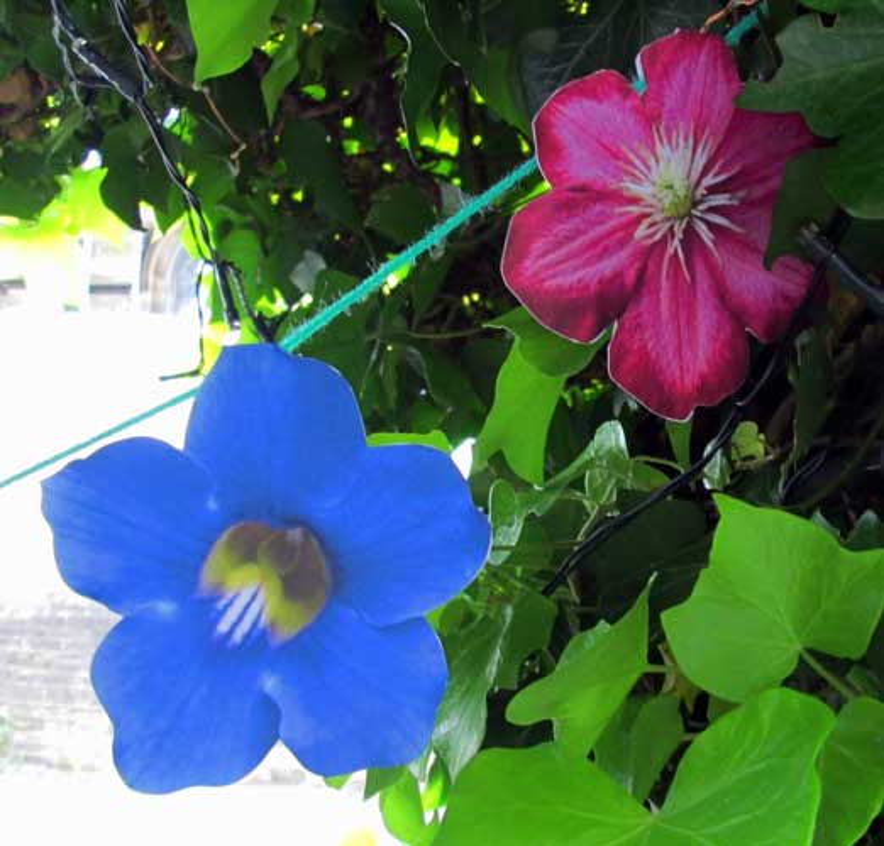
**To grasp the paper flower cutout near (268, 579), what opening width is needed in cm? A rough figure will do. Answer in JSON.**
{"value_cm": 12}

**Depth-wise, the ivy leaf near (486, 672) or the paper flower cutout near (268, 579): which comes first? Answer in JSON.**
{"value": "paper flower cutout"}

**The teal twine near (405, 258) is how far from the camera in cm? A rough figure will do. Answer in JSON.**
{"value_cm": 51}

